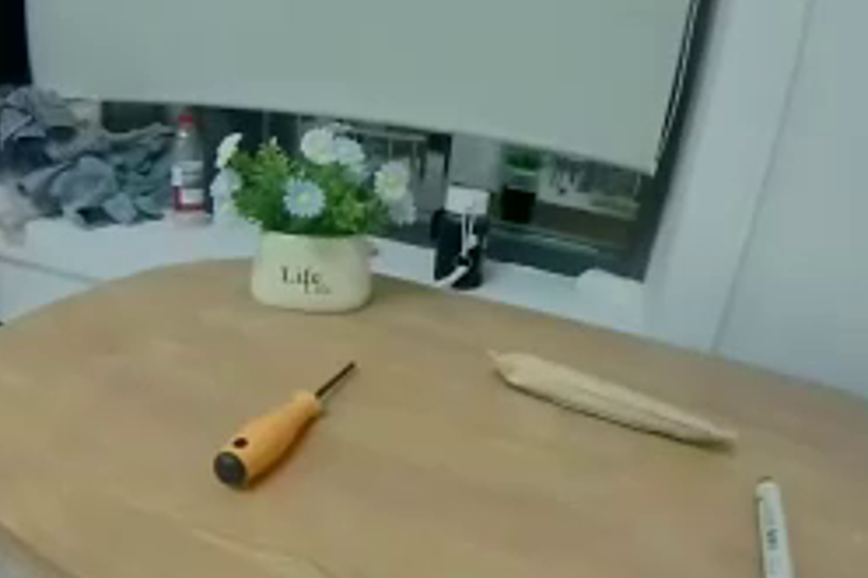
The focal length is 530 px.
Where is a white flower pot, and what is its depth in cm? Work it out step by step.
Location: (302, 274)
Edges: (253, 271), (372, 276)
Span in the image = √((372 - 253)² + (276 - 271)²) = 119 px
Physical span ≈ 12.1 cm
Depth = focal length × physical span / span in the image = 530 × 12.1 / 119 = 53.9 cm
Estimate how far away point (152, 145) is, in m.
1.027
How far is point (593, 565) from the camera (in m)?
0.276
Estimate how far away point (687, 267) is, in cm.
68.9
